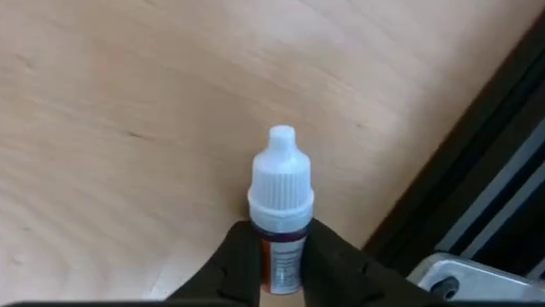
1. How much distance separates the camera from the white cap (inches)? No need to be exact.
3 inches.
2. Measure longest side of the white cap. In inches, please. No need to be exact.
1 inch.
